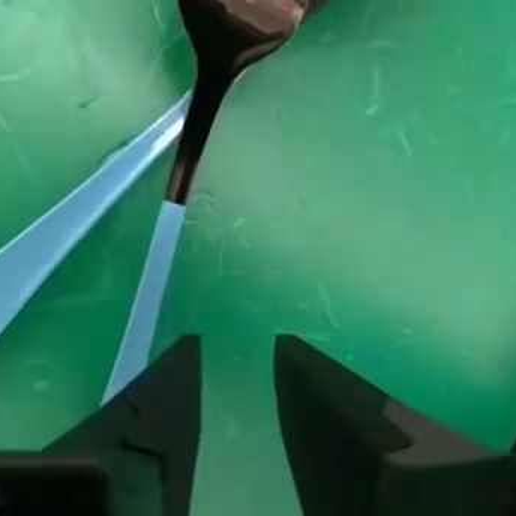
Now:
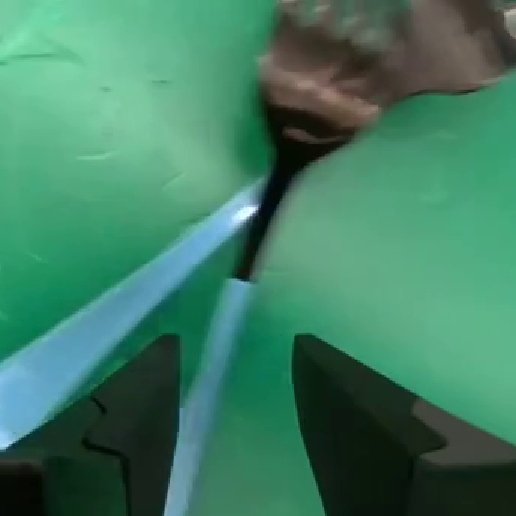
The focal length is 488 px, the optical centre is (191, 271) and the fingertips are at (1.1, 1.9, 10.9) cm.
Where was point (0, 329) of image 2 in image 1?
out of view
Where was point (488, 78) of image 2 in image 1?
out of view
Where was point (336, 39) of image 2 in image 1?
out of view
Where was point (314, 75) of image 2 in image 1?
out of view
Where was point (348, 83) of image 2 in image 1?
out of view
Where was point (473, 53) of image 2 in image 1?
out of view
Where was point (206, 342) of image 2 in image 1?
[144, 270]
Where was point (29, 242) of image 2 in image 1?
out of view
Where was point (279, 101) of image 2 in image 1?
[202, 4]
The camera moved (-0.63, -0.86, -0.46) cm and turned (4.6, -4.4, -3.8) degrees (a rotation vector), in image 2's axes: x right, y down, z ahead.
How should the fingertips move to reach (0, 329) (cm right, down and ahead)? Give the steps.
Same point in image 1: out of view, so can't triangulate
Estimated depth ~ 11.4 cm
Right of the camera = (x - centre x) * depth / focal length = (0 - 191) * 11.4 / 488 = -4.5 cm
Down from the camera = (y - centre y) * depth / focal length = (329 - 271) * 11.4 / 488 = 1.4 cm
Offset = (right, down, depth) - fingertips = (-4.5, 1.4, 11.4) - (1.1, 1.9, 10.9) = (-5.6, -0.5, 0.5) cm
Between the fingers? no
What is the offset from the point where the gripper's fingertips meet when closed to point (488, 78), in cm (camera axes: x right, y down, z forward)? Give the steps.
Same point in image 1: out of view, so can't triangulate
Estimated depth ~ 10.6 cm
Right of the camera = (x - centre x) * depth / focal length = (488 - 191) * 10.6 / 488 = 6.5 cm
Down from the camera = (y - centre y) * depth / focal length = (78 - 271) * 10.6 / 488 = -4.2 cm
Offset = (right, down, depth) - fingertips = (6.5, -4.2, 10.6) - (1.1, 1.9, 10.9) = (5.4, -6.1, -0.3) cm
Between the fingers? no
